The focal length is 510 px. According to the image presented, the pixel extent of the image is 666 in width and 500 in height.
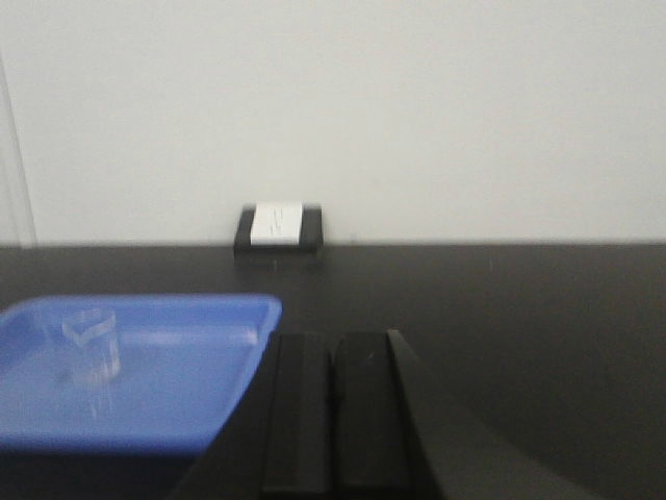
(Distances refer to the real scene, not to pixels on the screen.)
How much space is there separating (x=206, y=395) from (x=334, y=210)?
519 mm

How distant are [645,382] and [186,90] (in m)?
0.805

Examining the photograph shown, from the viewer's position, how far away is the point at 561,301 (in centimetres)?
66.3

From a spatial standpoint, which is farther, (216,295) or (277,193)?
(277,193)

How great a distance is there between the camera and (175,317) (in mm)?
624

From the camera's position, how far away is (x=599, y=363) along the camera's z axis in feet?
1.698

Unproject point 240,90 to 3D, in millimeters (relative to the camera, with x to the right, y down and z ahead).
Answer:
(-161, -252, 909)

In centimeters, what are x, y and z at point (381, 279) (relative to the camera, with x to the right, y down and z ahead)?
(7.3, 6.9, 76.2)

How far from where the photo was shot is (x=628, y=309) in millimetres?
633

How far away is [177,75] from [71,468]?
0.693 m

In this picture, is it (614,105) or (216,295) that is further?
(614,105)

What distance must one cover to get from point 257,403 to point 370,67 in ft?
2.786

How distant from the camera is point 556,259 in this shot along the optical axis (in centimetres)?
81.4

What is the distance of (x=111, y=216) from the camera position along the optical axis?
0.994 m

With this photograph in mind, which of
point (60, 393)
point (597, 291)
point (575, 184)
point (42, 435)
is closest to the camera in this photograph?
point (42, 435)

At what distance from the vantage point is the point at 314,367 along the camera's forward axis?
0.336 ft

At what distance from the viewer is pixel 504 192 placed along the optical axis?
0.912 m

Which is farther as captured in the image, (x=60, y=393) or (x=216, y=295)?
(x=216, y=295)

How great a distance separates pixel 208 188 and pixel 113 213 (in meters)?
0.196

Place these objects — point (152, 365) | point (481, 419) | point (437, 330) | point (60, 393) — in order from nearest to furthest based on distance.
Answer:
point (481, 419), point (60, 393), point (152, 365), point (437, 330)

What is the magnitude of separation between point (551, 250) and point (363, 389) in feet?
2.767

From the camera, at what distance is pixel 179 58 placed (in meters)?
0.906

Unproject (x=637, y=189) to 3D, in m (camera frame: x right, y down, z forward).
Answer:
(0.522, -0.075, 0.889)
